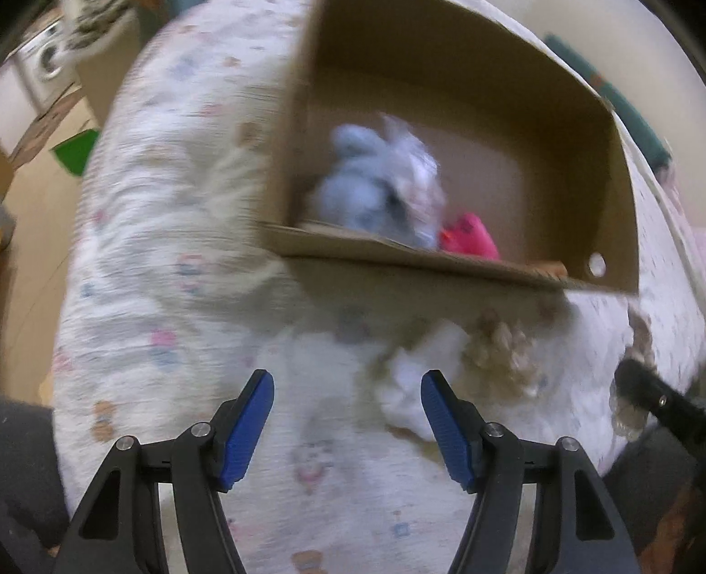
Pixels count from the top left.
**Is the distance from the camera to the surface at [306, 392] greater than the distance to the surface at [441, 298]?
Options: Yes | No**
No

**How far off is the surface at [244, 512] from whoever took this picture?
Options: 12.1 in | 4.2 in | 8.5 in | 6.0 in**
4.2 in

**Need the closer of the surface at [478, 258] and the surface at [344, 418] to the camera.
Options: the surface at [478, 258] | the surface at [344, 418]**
the surface at [478, 258]

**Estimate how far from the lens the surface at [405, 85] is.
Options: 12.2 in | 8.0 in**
8.0 in

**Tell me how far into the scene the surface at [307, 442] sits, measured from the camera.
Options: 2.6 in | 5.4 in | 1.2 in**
5.4 in

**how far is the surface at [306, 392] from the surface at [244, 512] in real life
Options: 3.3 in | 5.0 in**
3.3 in

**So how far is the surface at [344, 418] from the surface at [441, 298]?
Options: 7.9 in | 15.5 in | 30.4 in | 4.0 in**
4.0 in

